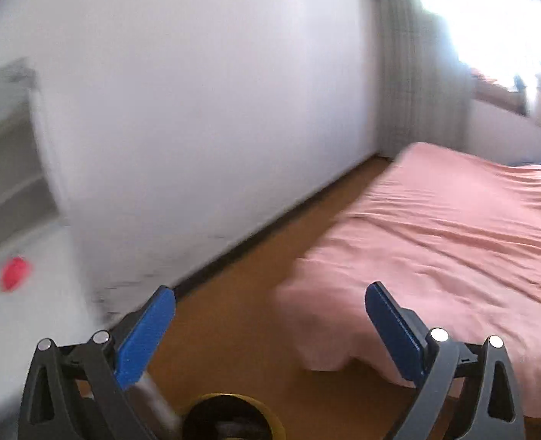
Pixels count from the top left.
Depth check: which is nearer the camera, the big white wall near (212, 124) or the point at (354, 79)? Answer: big white wall near (212, 124)
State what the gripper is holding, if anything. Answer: Nothing
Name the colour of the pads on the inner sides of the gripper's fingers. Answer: Blue
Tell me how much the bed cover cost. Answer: I can't tell what the bed cover cost from a photo.
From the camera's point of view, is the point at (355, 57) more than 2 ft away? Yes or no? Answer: yes
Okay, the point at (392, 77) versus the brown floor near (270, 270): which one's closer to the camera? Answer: brown floor near (270, 270)
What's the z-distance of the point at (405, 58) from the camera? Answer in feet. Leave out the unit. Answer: 6
